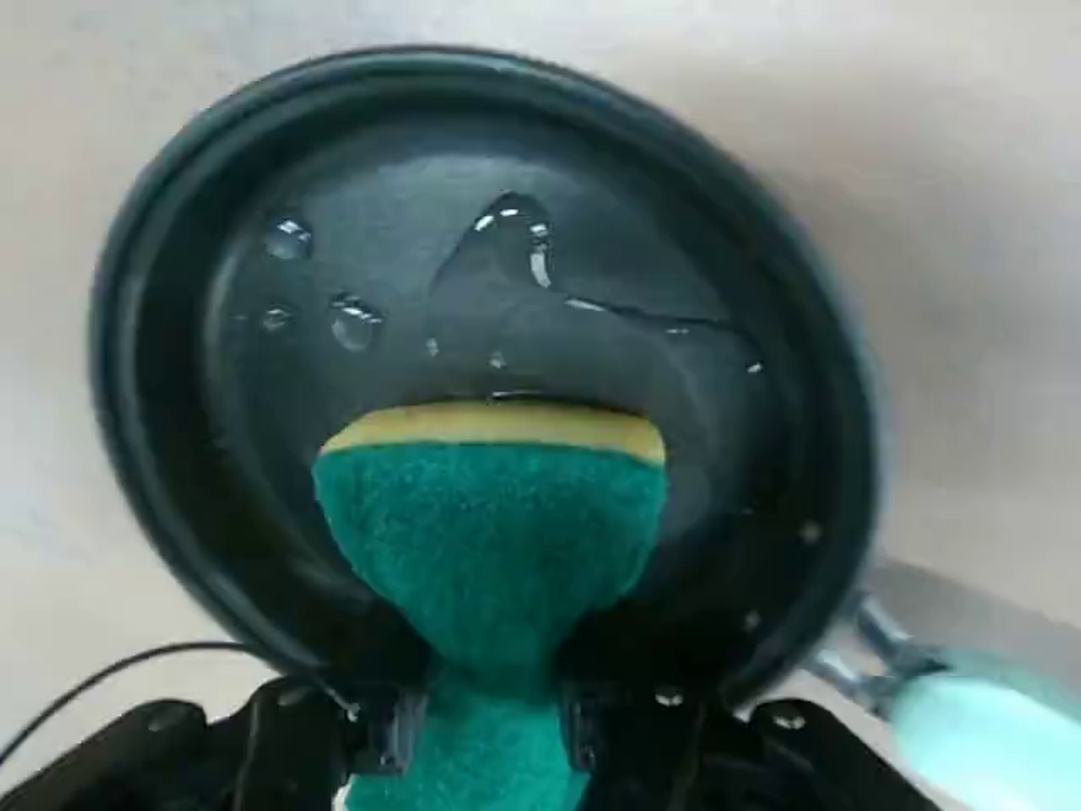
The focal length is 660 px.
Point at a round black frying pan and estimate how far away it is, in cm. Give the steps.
Position in the image: (384, 228)
Endpoints: (93, 335), (868, 396)
Size in the image = sqrt((868 - 93)^2 + (396 - 335)^2) = 777 px
Real size: about 15.4 cm
Depth = focal length * real size / size in the image = 660 * 15.4 / 777 = 13.1 cm
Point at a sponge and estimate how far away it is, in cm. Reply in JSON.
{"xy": [500, 519], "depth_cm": 12.2}
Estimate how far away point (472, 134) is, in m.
0.12
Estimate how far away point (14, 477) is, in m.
0.20
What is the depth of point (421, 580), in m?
0.12
